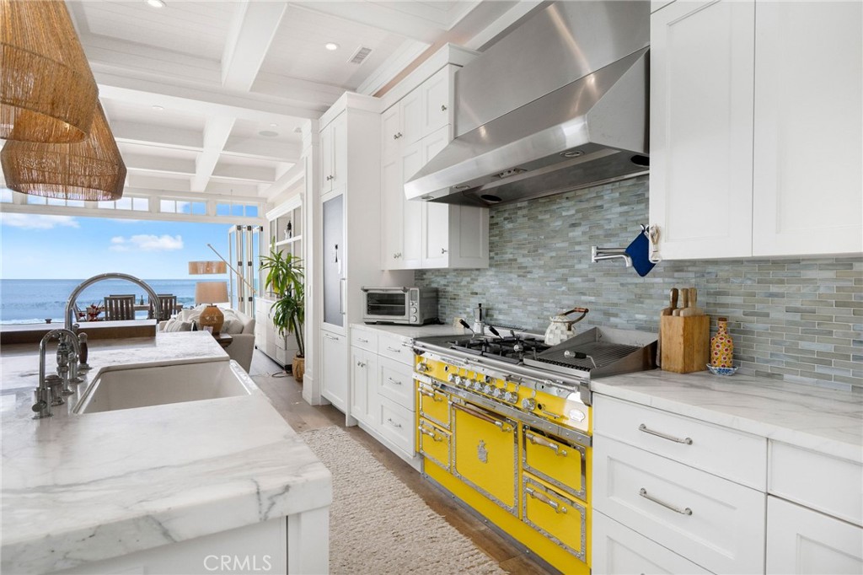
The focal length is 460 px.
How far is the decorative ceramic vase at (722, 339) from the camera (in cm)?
194.0
